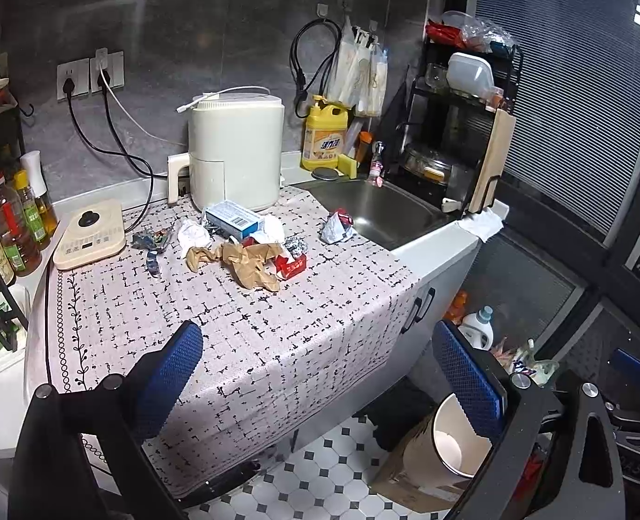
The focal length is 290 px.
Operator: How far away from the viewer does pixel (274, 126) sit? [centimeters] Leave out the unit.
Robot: 54.1
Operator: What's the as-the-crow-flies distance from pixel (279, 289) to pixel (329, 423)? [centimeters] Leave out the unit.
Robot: 74.5
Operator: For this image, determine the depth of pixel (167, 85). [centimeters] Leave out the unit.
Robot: 52.8
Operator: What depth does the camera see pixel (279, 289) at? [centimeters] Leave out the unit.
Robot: 45.7
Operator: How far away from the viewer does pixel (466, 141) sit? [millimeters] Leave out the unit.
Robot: 887
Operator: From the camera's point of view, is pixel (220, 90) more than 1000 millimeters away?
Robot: no
